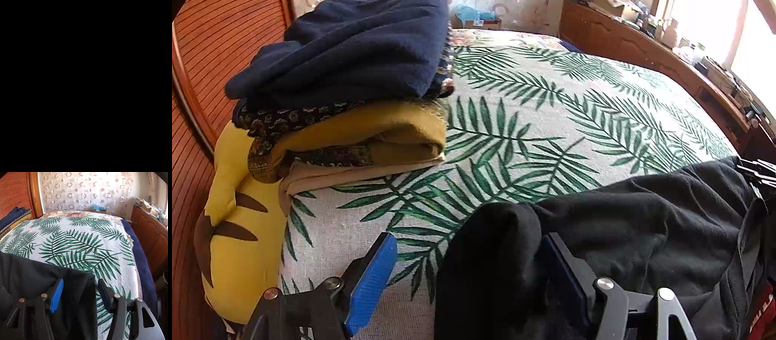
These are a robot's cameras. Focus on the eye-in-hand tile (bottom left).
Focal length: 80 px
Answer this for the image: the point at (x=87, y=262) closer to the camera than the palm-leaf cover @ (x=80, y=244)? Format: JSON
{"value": true}
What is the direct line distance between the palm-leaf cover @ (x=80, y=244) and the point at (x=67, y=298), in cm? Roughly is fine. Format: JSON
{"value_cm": 12}
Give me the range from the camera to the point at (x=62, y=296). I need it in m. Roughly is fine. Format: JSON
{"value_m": 0.10}
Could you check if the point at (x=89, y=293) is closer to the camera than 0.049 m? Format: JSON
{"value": false}
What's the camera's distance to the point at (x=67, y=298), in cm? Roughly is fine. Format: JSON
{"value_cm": 10}
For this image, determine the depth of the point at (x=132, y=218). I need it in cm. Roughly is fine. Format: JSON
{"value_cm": 162}
